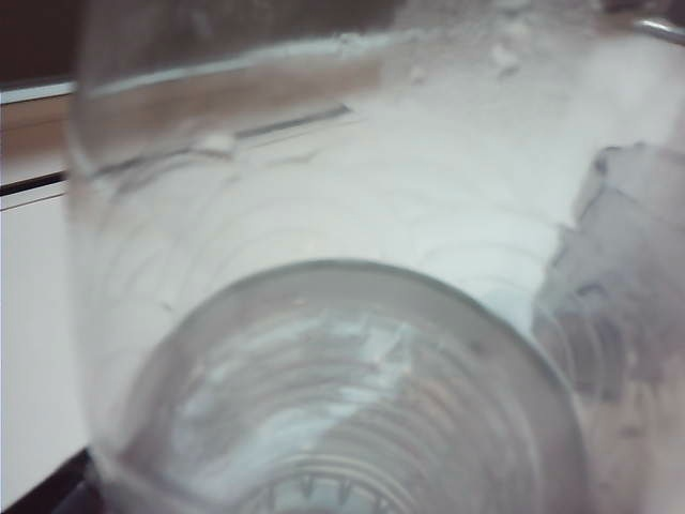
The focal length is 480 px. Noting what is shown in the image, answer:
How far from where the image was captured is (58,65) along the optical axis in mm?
402

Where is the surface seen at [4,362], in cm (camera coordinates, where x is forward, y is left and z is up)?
(21.4, 15.3, -4.6)

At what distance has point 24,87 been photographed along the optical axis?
0.40 m

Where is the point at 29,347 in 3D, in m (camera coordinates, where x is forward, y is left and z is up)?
(0.222, 0.146, -0.041)

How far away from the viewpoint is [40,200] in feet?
1.01

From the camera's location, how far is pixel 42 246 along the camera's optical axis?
27.5 cm

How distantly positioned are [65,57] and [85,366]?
30.3 cm

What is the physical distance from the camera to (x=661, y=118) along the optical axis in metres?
0.56

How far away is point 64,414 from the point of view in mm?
199

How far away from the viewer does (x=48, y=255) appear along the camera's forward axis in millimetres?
270

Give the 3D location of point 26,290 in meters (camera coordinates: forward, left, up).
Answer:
(0.248, 0.166, -0.016)

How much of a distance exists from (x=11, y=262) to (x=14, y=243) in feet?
0.06

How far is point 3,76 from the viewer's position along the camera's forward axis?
377mm

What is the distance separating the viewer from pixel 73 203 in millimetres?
311
